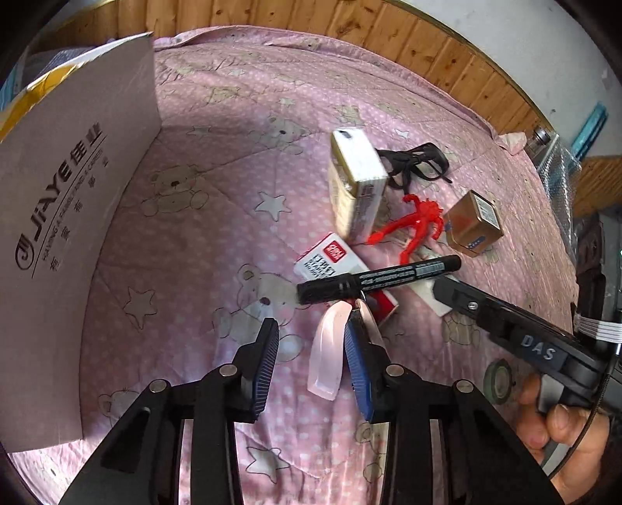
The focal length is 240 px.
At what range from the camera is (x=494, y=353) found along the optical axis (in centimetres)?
18.2

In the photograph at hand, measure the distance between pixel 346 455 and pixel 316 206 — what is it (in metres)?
0.193

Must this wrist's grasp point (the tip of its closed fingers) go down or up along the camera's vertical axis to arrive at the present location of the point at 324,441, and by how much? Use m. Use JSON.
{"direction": "down", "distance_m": 0.078}

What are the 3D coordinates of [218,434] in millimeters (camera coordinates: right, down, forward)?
(-25, 46, 49)

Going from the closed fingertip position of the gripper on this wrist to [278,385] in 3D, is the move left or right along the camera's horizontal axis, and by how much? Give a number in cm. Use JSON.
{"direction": "left", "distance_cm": 1.9}

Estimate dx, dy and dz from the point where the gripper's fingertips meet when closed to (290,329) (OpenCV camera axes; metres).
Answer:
(-0.013, 0.008, 0.019)

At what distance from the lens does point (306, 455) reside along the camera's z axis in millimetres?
114

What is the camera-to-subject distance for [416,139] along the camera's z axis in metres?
0.312

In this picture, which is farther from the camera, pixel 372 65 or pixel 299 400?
pixel 372 65

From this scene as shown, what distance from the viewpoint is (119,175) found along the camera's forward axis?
0.464 feet

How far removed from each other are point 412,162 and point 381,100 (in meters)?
0.222

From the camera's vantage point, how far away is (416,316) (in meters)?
0.177

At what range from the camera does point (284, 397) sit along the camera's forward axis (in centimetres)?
13.0

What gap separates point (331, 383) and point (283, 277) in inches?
3.04

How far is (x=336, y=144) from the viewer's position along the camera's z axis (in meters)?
0.146

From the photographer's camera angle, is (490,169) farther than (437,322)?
Yes

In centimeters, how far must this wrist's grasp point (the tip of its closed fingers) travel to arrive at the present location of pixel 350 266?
5.4

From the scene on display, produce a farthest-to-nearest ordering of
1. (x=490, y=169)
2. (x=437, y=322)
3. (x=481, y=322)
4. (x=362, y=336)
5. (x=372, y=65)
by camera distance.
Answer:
1. (x=372, y=65)
2. (x=490, y=169)
3. (x=437, y=322)
4. (x=481, y=322)
5. (x=362, y=336)

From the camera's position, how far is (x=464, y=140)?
401 mm

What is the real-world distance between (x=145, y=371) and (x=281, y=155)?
21.5 cm

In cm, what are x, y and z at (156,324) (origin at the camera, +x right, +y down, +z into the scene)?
(-9.9, 3.9, 12.7)

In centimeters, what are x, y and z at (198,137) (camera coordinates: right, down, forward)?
(-11.6, -13.2, 20.5)

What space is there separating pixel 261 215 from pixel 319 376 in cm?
12.4

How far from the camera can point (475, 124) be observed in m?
0.509

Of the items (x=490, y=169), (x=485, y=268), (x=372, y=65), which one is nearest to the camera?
(x=485, y=268)

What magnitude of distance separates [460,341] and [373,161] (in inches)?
6.69
